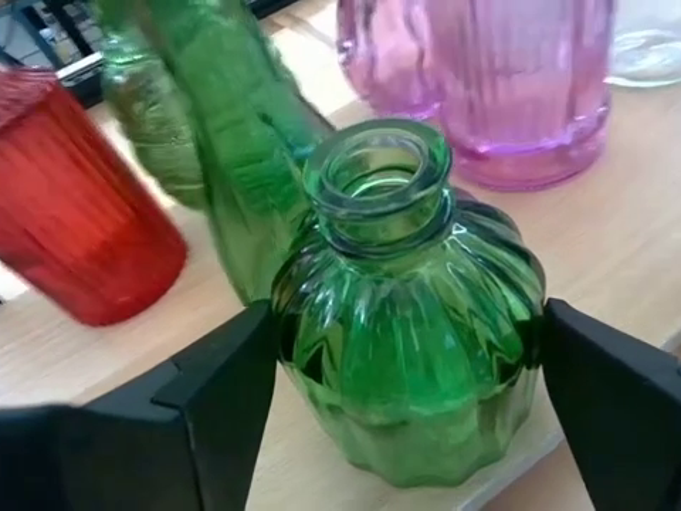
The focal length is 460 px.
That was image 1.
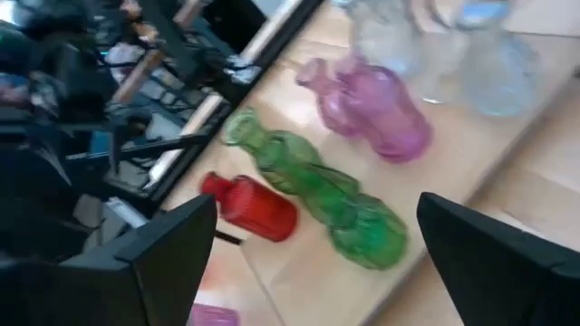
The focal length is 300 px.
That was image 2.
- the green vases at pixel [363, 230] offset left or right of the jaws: 6 cm right
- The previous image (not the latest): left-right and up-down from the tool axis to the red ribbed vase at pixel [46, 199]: 12 cm left, 2 cm up
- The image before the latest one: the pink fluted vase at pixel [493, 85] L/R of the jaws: right
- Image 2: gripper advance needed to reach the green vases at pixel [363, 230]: 13 cm
